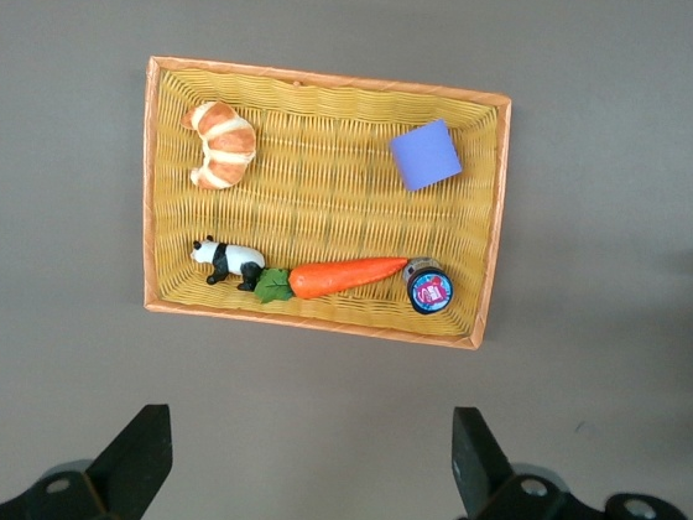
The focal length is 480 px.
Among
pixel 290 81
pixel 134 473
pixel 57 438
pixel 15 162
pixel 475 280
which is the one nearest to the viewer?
pixel 134 473

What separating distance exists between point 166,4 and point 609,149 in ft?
1.83

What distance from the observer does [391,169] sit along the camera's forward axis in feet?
1.91

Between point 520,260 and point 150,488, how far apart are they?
0.54m

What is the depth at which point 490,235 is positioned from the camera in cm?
53.3

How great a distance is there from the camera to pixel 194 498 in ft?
2.18

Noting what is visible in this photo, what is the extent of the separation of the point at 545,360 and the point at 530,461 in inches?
5.57

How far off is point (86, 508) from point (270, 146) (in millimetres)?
523

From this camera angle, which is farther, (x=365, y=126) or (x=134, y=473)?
(x=365, y=126)

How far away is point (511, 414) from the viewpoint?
634 mm

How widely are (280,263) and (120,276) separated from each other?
21.0cm

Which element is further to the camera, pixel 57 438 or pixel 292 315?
pixel 57 438

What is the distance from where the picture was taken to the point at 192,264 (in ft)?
1.97

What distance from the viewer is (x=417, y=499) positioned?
65.7cm

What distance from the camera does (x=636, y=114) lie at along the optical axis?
1.872 ft

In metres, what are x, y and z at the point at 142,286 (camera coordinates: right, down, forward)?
(-0.263, 0.034, 0.616)

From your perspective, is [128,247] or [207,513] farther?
[207,513]

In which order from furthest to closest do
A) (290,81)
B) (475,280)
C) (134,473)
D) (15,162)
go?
(15,162) > (475,280) > (290,81) > (134,473)

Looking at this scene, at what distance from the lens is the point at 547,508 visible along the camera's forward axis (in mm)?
98

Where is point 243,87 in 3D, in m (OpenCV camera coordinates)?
(-0.117, -0.195, 0.535)

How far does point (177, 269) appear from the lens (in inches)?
23.11

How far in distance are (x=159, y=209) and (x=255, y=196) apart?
0.11 m

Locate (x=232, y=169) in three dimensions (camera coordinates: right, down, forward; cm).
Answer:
(-13.1, -10.4, 54.6)
